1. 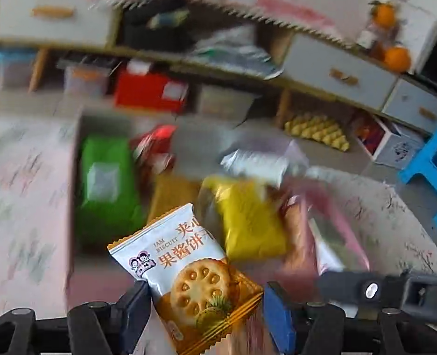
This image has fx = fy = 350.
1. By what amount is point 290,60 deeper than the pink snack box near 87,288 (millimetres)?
902 mm
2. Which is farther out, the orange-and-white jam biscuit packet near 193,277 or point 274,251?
Point 274,251
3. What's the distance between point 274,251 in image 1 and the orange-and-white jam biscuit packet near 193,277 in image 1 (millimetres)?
146 mm
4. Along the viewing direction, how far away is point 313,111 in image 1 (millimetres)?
1440 mm
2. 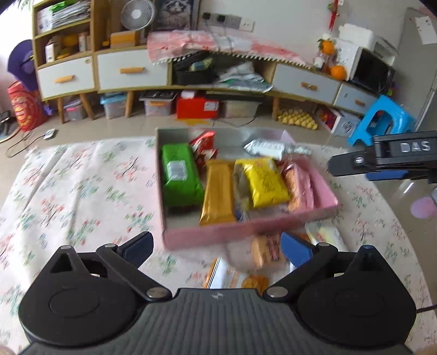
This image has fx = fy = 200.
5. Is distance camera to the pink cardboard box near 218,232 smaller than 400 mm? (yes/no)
Yes
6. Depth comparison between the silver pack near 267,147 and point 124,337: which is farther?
The silver pack near 267,147
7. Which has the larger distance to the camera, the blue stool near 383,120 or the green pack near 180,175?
The blue stool
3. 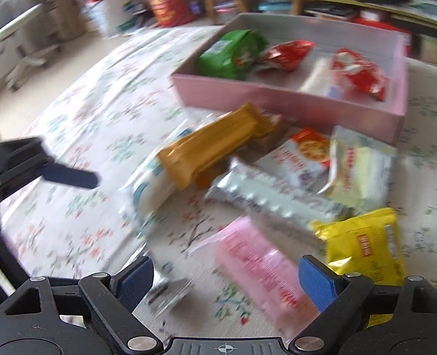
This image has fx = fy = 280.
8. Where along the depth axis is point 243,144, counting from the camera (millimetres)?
252 mm
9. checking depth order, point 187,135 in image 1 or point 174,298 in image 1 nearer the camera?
Point 174,298 in image 1
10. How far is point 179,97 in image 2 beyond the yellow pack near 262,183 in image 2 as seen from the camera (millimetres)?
727 mm
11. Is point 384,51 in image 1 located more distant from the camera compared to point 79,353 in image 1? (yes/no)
Yes
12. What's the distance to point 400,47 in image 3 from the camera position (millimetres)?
287 mm
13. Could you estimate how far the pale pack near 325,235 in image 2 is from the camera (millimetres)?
264 mm
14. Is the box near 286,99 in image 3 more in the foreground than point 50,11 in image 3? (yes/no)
Yes
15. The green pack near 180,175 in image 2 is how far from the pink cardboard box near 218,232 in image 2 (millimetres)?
87 mm
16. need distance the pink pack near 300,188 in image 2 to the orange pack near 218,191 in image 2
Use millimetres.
127 mm
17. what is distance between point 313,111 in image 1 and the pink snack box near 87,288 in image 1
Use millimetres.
1387 mm
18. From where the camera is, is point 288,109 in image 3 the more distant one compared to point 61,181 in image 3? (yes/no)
Yes
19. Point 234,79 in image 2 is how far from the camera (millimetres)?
944 mm
